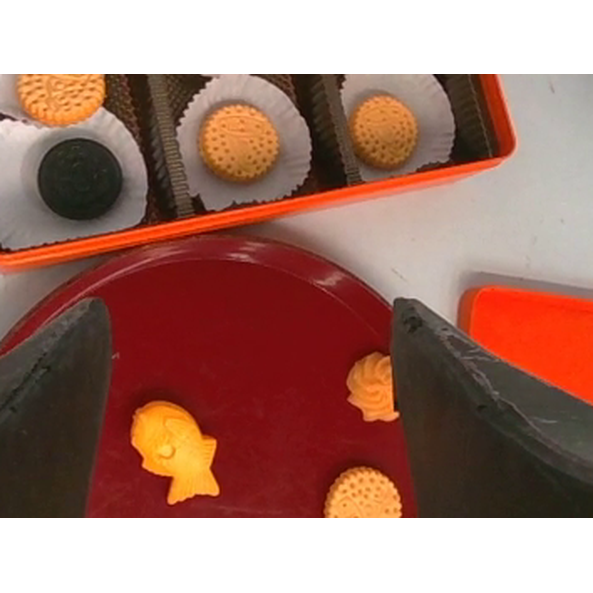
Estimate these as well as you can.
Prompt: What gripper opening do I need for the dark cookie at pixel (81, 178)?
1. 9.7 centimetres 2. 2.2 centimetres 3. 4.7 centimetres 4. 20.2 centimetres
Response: 3

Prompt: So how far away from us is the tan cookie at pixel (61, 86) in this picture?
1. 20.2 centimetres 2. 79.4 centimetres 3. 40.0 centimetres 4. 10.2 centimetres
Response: 3

